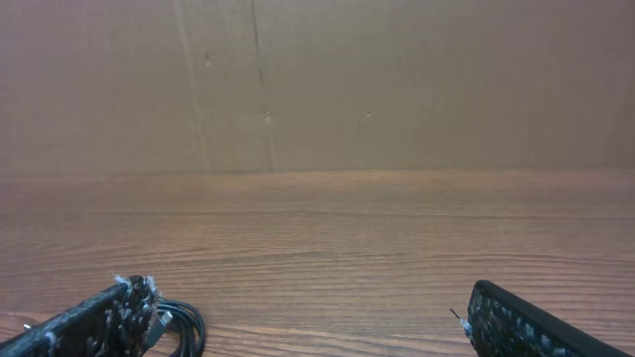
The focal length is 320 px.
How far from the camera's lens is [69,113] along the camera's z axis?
0.670m

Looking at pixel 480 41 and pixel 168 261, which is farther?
pixel 480 41

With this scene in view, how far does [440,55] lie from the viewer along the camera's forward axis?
53.2cm

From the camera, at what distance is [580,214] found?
0.442 meters

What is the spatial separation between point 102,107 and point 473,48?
0.711m

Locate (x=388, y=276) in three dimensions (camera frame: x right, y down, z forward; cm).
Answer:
(8.3, 11.2, 36.4)

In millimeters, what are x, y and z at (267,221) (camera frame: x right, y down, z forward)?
(-72, 68, 489)

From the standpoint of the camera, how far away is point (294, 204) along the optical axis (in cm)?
52.8

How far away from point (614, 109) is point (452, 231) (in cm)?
37.8

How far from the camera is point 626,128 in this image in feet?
1.774

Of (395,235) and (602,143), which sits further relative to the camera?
(602,143)

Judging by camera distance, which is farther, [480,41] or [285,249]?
[480,41]

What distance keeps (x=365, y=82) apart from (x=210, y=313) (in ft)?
1.426

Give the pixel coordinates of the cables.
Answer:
(179, 322)

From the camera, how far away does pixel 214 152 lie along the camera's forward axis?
0.661 meters

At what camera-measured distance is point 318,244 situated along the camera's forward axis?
42.7 centimetres

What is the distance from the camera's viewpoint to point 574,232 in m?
0.409

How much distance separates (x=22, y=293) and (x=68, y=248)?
0.087 meters
